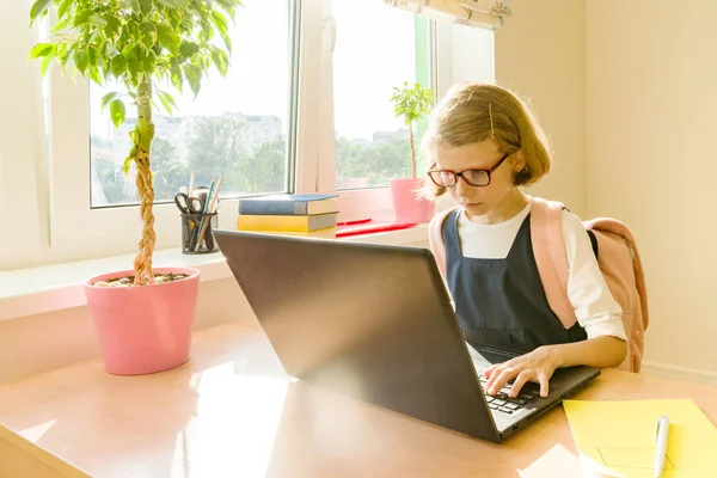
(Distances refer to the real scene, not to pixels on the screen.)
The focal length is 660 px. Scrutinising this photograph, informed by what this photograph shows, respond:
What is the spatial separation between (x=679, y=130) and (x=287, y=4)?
1.65 meters

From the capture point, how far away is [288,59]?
1.98 meters

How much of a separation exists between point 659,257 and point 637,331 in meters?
1.58

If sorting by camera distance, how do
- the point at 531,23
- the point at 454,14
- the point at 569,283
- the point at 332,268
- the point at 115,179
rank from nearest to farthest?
1. the point at 332,268
2. the point at 569,283
3. the point at 115,179
4. the point at 454,14
5. the point at 531,23

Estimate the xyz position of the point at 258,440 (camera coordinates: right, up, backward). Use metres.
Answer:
(-0.12, -0.25, -0.81)

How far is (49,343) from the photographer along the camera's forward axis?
118 cm

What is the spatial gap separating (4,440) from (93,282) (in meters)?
0.30

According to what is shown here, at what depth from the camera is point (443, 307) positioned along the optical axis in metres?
0.68

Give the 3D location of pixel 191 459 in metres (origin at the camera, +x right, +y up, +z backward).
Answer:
(-0.19, -0.26, -0.76)

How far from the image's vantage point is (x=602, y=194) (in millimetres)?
2871

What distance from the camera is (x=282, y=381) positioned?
1.03m

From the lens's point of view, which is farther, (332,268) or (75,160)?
(75,160)

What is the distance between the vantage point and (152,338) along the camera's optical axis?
1.07 metres

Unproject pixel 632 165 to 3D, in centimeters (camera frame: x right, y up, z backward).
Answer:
(115, 31, -277)

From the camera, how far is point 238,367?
111 cm

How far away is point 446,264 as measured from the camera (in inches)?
58.5

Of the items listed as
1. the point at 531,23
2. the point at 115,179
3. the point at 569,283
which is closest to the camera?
the point at 569,283

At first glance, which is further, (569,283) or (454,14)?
(454,14)

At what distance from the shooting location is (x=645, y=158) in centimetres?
272

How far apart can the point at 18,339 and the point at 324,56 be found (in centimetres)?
126

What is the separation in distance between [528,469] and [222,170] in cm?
129

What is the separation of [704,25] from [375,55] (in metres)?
1.29
